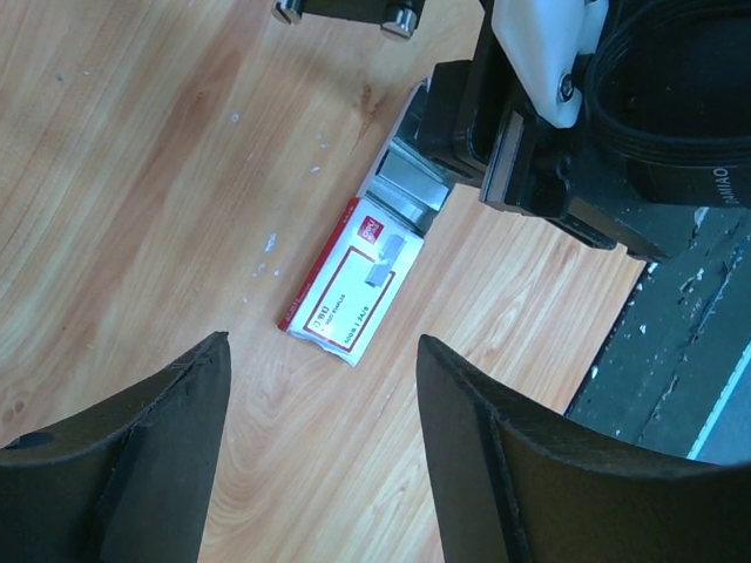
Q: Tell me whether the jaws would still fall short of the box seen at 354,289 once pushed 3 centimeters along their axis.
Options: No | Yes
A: Yes
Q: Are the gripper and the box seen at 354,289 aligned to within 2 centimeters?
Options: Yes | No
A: No
